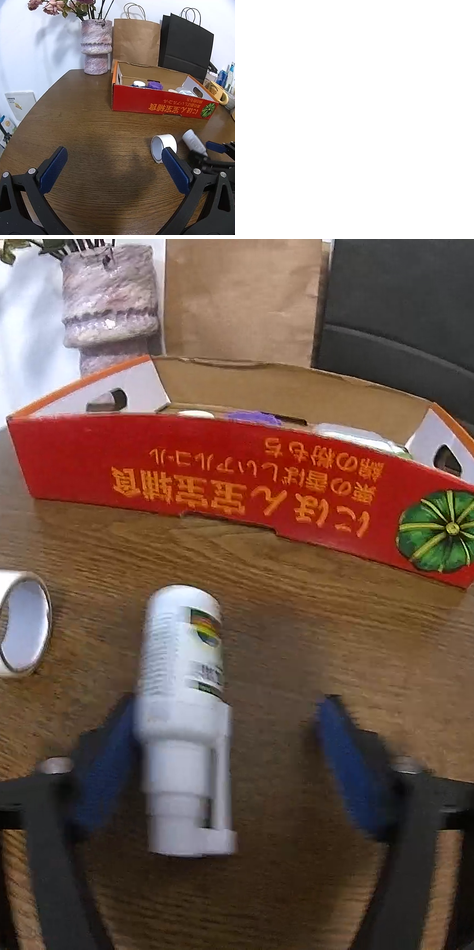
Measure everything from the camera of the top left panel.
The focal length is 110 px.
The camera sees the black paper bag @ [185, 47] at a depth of 33 centimetres.
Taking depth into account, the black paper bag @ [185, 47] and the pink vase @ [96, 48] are 37 centimetres apart.
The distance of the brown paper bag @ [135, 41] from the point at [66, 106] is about 37 centimetres.
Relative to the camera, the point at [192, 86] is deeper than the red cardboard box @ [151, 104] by 12 centimetres.
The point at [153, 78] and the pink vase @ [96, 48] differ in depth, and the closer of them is the pink vase @ [96, 48].
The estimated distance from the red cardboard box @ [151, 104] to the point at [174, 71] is 27 centimetres.
